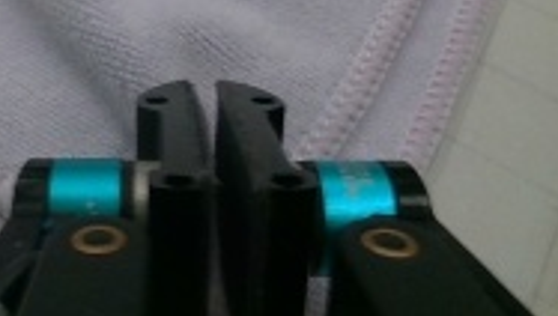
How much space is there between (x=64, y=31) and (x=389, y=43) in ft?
0.216

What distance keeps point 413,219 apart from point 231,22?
0.064 meters

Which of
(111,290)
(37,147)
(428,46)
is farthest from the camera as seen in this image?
(428,46)

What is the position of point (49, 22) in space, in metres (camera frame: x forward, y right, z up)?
(0.124, -0.046, 0.027)

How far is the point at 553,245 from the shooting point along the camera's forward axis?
12.5 cm

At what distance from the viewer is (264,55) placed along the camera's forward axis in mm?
128

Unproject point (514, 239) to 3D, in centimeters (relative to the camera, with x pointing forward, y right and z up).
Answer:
(12.4, 3.9, -1.4)

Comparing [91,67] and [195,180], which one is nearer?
[195,180]

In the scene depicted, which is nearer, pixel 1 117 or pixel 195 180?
pixel 195 180

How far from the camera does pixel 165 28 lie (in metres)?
0.127

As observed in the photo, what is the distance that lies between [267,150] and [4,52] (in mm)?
66

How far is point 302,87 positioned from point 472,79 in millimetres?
37

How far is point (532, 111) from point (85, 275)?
0.333ft

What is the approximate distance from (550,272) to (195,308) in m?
0.069

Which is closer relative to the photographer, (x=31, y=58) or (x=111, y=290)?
(x=111, y=290)

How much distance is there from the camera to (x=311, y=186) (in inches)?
3.07

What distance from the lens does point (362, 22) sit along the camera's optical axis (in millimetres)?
138

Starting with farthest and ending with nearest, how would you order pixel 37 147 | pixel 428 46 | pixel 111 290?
pixel 428 46 → pixel 37 147 → pixel 111 290

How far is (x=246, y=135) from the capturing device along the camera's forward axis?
8.6 centimetres

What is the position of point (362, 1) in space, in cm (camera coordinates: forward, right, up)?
(14.1, 1.7, 3.3)

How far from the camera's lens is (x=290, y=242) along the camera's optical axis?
79 millimetres

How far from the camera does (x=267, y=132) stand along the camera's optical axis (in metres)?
0.088

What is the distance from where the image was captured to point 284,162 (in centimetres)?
8.1
